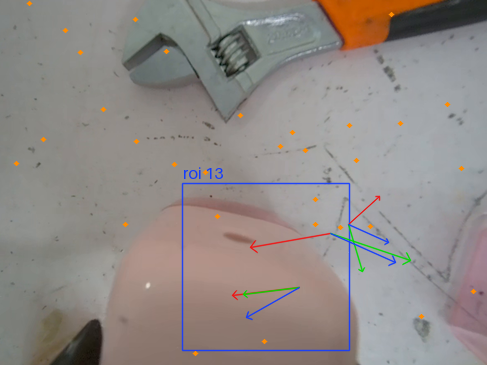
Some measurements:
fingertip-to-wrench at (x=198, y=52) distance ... 10.0 centimetres
